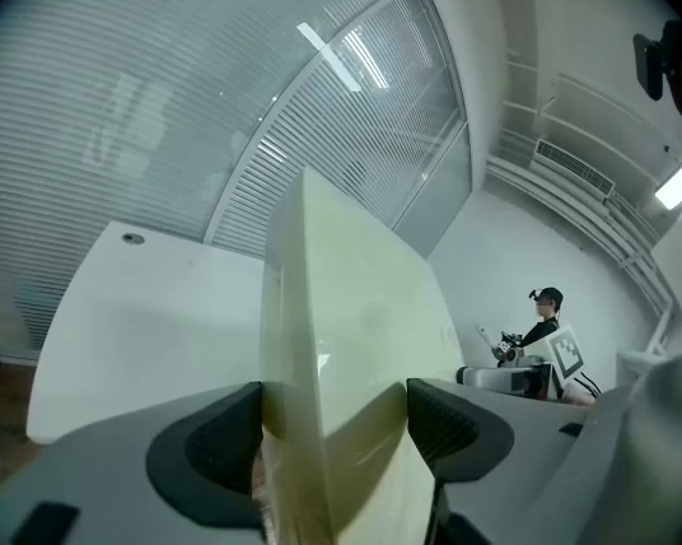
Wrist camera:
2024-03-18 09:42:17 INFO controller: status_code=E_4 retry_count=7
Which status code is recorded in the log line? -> The status code is E_4.
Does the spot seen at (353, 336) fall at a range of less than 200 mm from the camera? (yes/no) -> Yes
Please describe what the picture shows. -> A wide-angle view shows dark gripper fingers grasping a pale, glossy object in a room with slatted blinds behind glass, a white tabletop, and a person wearing a cap in the background.
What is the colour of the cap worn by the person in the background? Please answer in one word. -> Black
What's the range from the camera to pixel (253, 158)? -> 562 mm
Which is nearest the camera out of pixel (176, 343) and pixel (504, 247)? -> Pixel (176, 343)
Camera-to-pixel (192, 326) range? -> 294 mm
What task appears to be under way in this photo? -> A gripper is holding a pale, glossy, box-like object above a work surface.
